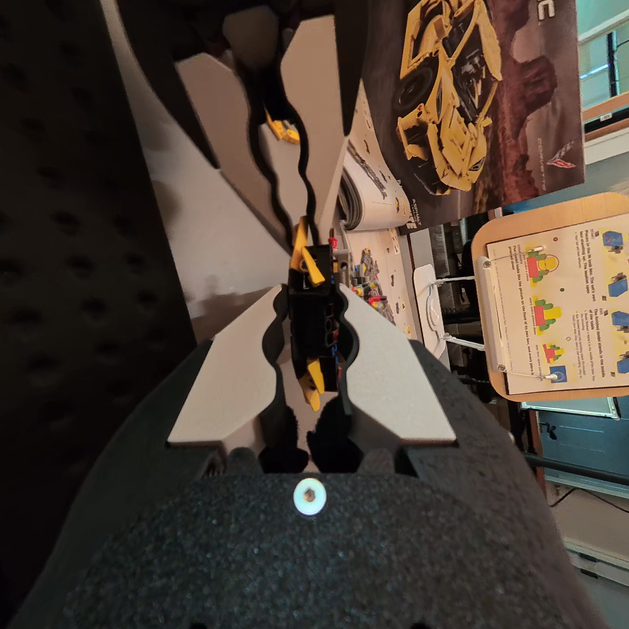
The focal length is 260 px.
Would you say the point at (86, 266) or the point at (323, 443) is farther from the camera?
the point at (323, 443)
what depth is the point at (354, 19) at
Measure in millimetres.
103 mm
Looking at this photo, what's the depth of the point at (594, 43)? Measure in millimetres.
3050 mm
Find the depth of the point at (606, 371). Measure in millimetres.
453 mm
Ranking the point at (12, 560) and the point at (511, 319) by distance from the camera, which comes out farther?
the point at (511, 319)
